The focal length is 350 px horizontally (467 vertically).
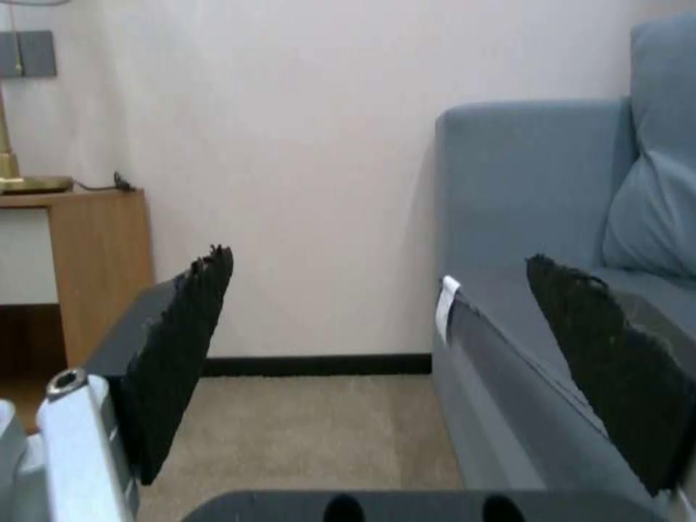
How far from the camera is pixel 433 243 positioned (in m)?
1.022

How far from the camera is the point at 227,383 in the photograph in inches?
40.88

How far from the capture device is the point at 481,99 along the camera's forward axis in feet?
3.175

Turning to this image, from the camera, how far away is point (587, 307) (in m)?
0.095

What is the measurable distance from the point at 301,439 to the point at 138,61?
0.891 metres

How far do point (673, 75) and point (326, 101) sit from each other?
762 mm

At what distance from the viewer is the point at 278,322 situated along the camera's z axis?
106.2cm

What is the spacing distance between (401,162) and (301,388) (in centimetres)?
56.1

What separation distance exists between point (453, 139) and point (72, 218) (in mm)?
864

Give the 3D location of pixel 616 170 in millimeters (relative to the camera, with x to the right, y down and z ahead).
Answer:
(617, -161, 803)

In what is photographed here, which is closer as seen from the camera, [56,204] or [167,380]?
[167,380]

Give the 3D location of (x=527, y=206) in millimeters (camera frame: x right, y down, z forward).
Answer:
(426, -100, 835)

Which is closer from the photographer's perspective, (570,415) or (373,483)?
(570,415)

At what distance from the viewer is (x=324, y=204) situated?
101.8 cm

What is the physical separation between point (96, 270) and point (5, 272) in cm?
15.0

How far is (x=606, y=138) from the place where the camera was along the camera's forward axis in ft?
2.637

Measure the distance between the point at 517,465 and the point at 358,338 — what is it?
2.260ft

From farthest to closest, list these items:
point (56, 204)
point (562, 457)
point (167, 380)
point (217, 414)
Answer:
point (217, 414) → point (56, 204) → point (562, 457) → point (167, 380)

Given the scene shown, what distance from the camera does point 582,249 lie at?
0.820 metres

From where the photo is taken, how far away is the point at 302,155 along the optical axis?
1002mm

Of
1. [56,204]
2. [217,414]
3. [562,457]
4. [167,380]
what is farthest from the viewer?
[217,414]

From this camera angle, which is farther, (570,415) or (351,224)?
(351,224)

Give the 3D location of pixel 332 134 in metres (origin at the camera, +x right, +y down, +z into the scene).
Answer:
(-0.045, -0.272, 0.993)
